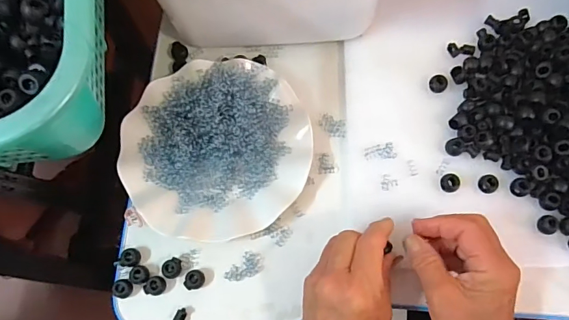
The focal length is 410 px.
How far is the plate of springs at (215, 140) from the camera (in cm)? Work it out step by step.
Opposite edges: (118, 153), (314, 153)
True span ~ 19.0 cm
Span in pixels = 314 - 118 = 196 px
Distance = focal length * true span / span in pixels = 410 * 19.0 / 196 = 39.7 cm
